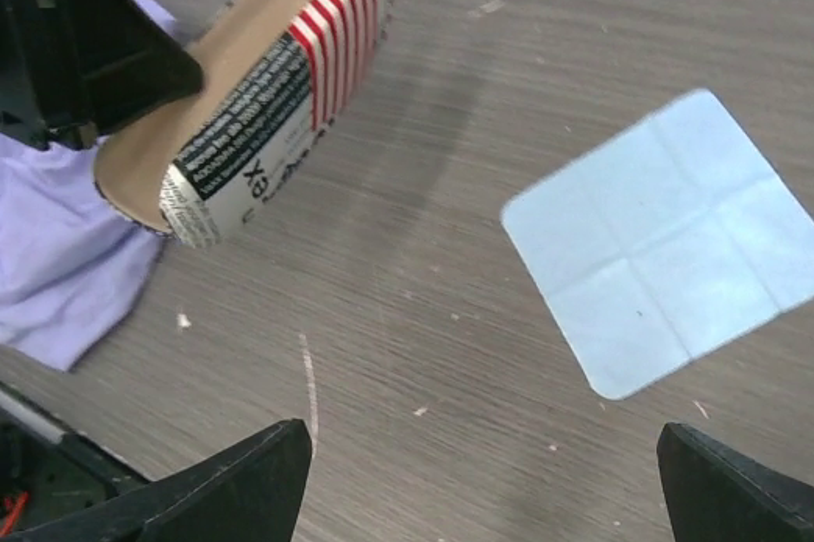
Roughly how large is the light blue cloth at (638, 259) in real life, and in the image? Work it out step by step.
True span ~ 13.8 cm
Opposite edges: (551, 309), (780, 179)
Span in pixels = sqrt((780 - 551)**2 + (309 - 179)**2) = 263 px
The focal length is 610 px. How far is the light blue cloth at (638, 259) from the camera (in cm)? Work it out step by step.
Depth = focal length * true span / span in pixels = 610 * 13.8 / 263 = 32.0 cm
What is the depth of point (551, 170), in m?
0.360
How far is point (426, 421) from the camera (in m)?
0.345
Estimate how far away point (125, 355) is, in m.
0.422
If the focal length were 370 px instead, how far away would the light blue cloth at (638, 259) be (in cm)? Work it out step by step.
Depth = focal length * true span / span in pixels = 370 * 13.8 / 263 = 19.4 cm
